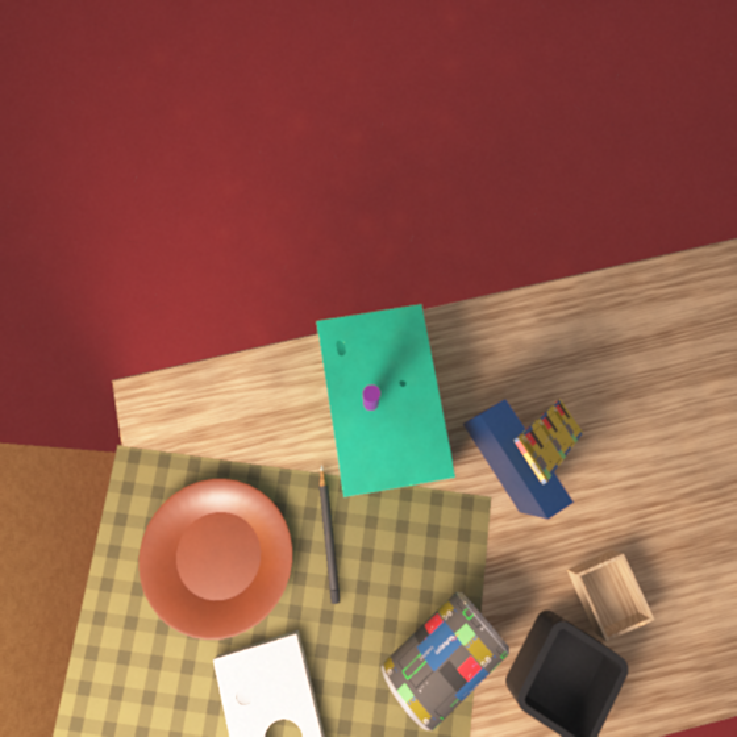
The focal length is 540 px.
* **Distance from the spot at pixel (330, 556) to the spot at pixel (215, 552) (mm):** 127
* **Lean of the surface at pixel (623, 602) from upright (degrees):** 90
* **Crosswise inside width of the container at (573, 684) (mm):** 69
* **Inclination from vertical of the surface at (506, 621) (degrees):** 90
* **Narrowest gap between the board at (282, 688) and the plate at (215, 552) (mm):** 16
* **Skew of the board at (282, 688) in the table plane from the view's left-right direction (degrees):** 74
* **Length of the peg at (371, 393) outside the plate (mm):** 69
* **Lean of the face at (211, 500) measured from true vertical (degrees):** 69
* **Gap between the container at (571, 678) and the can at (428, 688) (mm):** 24
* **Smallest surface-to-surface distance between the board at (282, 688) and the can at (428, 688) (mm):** 79
